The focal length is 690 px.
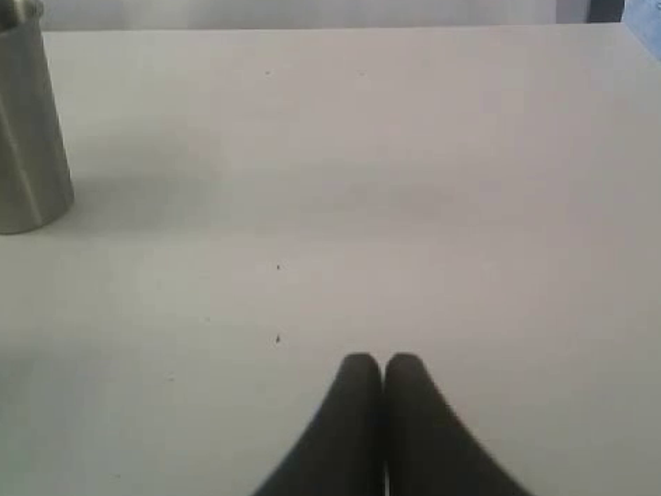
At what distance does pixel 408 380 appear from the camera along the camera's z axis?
0.336 ft

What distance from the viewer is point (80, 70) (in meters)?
0.652

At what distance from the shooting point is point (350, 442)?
3.40 inches

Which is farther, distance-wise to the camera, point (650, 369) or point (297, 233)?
point (297, 233)

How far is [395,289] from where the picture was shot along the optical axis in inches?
15.35

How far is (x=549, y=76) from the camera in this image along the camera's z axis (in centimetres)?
63.3

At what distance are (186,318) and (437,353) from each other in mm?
135

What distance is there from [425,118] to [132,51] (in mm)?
311

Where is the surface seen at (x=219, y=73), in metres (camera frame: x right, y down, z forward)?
(-0.103, -0.162, 0.646)

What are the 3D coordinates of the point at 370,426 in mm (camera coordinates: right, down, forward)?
(5, 23, 91)

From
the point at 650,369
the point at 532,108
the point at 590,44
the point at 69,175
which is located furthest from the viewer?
the point at 590,44

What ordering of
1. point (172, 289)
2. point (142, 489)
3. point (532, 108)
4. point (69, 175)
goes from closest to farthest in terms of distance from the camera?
point (142, 489), point (172, 289), point (69, 175), point (532, 108)

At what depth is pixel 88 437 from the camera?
1.031ft

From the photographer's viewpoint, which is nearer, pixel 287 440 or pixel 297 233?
pixel 287 440

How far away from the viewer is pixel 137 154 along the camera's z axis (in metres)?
0.522

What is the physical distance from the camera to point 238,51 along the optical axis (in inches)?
27.24

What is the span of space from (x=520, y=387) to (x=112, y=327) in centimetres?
21.1

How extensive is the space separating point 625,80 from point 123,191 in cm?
45.0

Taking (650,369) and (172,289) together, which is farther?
(172,289)

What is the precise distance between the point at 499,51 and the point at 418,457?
663 mm

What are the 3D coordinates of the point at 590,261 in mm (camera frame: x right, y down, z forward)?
(156, 8, 407)

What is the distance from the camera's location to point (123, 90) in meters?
0.616

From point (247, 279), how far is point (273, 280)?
15mm
